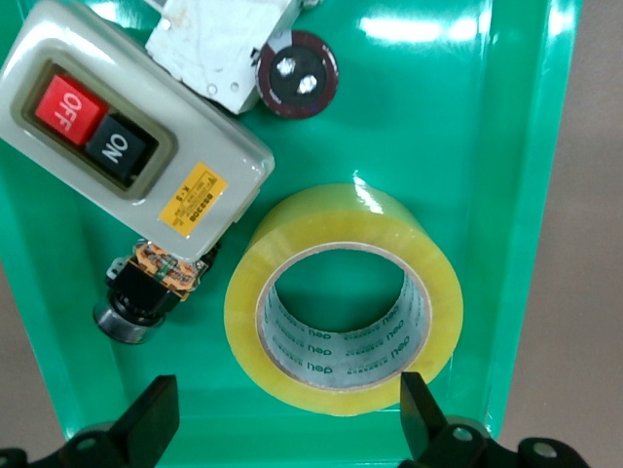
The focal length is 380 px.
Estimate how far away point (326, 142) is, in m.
0.19
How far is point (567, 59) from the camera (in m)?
0.15
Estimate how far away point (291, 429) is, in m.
0.25
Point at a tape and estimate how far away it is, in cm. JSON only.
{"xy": [340, 297], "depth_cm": 22.6}
